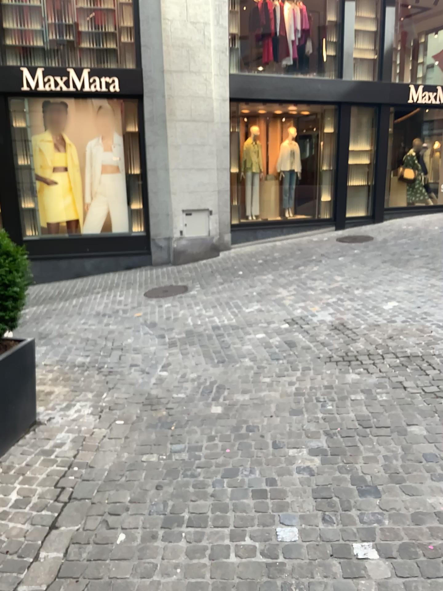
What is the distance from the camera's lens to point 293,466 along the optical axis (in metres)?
2.66

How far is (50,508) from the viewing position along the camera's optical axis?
2.45m

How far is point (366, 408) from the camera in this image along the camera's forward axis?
3271 mm

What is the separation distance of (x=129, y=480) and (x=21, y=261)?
4.75 ft

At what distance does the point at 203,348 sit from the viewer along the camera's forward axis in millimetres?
4871

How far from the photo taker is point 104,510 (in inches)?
95.5

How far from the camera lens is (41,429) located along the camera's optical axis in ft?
10.6

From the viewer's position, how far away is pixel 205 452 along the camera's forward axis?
2891 mm

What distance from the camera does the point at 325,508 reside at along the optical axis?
2.28 meters

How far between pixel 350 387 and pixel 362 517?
1505 millimetres

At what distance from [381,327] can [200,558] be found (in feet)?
11.1

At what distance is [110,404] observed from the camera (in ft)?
12.1

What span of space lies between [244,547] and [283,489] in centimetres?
44

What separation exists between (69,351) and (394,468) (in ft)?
10.9

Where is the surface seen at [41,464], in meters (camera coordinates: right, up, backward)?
(-1.03, -1.00, -2.83)

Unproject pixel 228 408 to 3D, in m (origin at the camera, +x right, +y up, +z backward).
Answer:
(0.06, -0.84, -3.48)

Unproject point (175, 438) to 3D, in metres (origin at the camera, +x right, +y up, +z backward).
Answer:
(-0.28, -0.94, -3.10)
